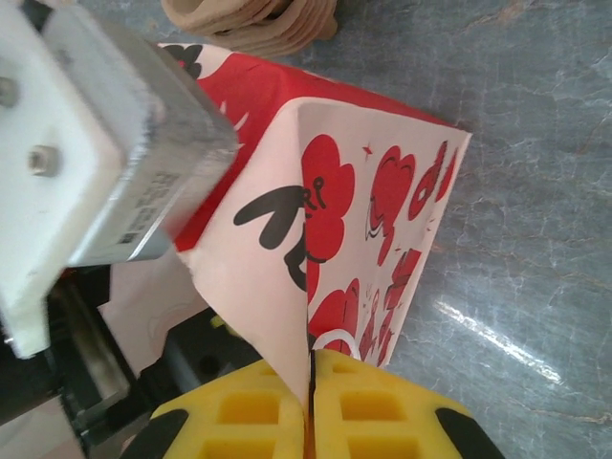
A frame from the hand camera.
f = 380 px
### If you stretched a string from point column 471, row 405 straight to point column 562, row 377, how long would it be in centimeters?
It comes to 7cm.

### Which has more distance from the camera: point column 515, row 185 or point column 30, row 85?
Point column 515, row 185, I'd say.

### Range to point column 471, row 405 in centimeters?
Looks like 30cm.

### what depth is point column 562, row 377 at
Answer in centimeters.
Close to 26cm.

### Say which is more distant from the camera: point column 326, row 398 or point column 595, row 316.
Point column 595, row 316 lies farther out.

